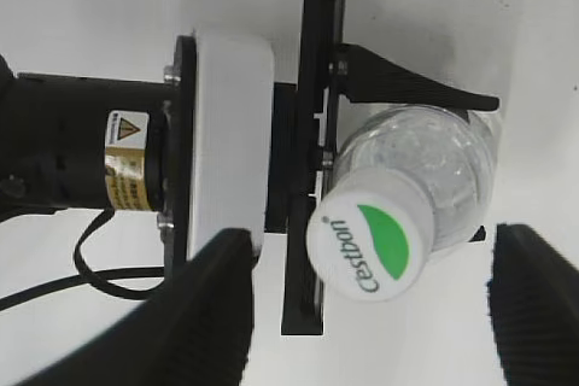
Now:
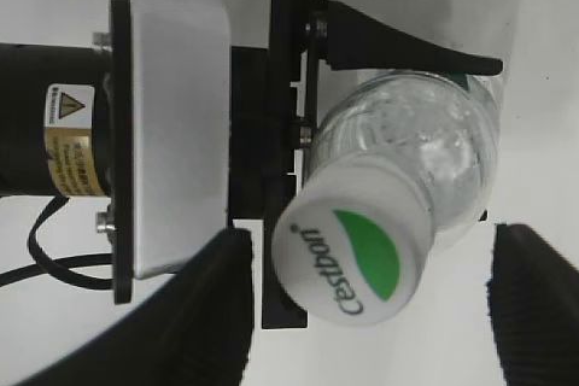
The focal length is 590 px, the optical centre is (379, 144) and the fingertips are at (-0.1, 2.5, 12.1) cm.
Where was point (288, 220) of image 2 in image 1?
[320, 213]
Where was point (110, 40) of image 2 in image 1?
[179, 72]
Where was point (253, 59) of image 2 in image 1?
[285, 93]
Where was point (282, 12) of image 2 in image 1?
[310, 54]
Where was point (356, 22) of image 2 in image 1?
[373, 63]
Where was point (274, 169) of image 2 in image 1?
[300, 186]
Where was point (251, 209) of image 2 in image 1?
[276, 224]
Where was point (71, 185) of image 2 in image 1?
[123, 198]
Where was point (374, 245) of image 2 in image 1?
[389, 232]
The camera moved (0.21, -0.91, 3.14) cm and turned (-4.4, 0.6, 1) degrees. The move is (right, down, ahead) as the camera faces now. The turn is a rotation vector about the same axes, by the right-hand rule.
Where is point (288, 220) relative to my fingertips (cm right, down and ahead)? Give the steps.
Match in image 1: (320, 213)
Lens distortion: small
Corrected for the turn = (320, 213) rotated by (4.4, -0.6, -1) degrees = (315, 169)
Disparity in y = 169 - 220 = -51 px
Pixels from centre = 169 - 144 = 25 px
Depth = (focal length × move down - pixels from centre × move ahead) / disparity = (590 × (-0.91) - 25 × 3.14) / (-51) = (-536.9 - 78.5) / (-51) = -615.4 / (-51) = 12.1 cm
Right of the camera = (x - centre x) × depth / focal length = (288 - 379) × 12.1 / 590 = -1.9 cm
Down from the camera = (y - centre y) × depth / focal length = (220 - 144) × 12.1 / 590 = 1.6 cm
Offset = (right, down, depth) - fingertips = (-1.9, 1.6, 12.1) - (-0.1, 2.5, 12.1) = (-1.8, -0.9, 0.0) cm
If I closed now, would that point be between the fingertips? yes
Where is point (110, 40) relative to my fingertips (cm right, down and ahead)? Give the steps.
Match in image 1: (179, 72)
Lens distortion: small
Corrected for the turn = (179, 72) rotated by (4.4, -0.6, -1) degrees = (168, 29)
Disparity in x = 168 - 110 = 58 px
Pixels from centre = 168 - 379 = -211 px
Depth = (focal length × move right - pixels from centre × move ahead) / disparity = (590 × 0.21 - (-211) × 3.14) / 58 = (123.9 - (-662.54)) / 58 = 786.44 / 58 = 13.6 cm
Right of the camera = (x - centre x) × depth / focal length = (110 - 379) × 13.6 / 590 = -6.2 cm
Down from the camera = (y - centre y) × depth / focal length = (40 - 144) × 13.6 / 590 = -2.4 cm
Offset = (right, down, depth) - fingertips = (-6.2, -2.4, 13.6) - (-0.1, 2.5, 12.1) = (-6.1, -4.9, 1.5) cm
If I closed now, would that point be between the fingertips? no
